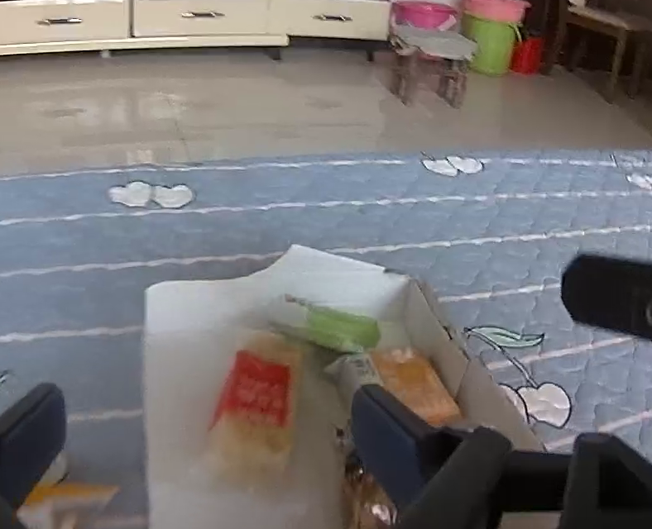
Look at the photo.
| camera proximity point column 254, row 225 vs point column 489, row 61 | Point column 254, row 225. |
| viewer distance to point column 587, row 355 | 41.3 cm. |
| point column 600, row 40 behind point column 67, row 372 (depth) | 292.0 cm. |
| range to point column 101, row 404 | 31.9 cm. |
